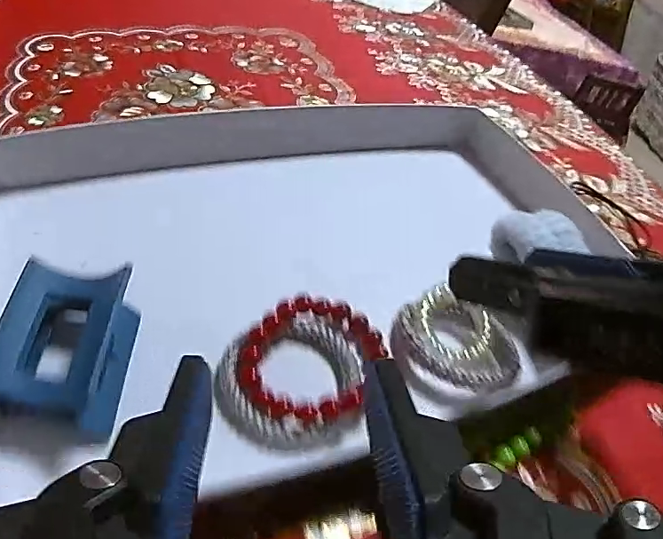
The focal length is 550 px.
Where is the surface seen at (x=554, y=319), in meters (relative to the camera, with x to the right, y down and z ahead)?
(0.061, 0.014, 0.140)

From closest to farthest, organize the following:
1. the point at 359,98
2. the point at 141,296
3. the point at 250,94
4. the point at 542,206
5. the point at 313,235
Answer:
the point at 141,296
the point at 313,235
the point at 542,206
the point at 250,94
the point at 359,98

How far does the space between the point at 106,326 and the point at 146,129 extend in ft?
0.489

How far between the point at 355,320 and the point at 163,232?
10.9 cm

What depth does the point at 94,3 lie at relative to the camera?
1.643 feet

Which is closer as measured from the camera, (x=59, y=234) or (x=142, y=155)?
(x=59, y=234)

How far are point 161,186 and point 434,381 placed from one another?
18.2cm

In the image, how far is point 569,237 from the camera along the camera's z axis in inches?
10.95

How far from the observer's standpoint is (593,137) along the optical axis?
49.8cm

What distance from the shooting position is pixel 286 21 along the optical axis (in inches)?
21.24

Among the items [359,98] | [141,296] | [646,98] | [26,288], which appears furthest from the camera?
[646,98]

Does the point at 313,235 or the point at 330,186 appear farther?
the point at 330,186

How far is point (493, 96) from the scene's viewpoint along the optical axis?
0.506 meters

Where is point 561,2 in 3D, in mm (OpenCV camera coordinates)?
(1405, -1562, 2787)

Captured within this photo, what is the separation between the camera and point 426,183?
35.7 centimetres

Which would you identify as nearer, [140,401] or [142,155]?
[140,401]

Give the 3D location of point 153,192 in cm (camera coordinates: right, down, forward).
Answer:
(-10.0, -4.3, 29.4)

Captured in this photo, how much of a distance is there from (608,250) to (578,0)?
126.43 inches

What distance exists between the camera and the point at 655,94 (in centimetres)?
242.0

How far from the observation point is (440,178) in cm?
36.5

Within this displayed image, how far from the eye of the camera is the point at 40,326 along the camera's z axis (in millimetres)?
195

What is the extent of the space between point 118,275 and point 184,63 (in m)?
0.285

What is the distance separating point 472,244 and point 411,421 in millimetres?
232
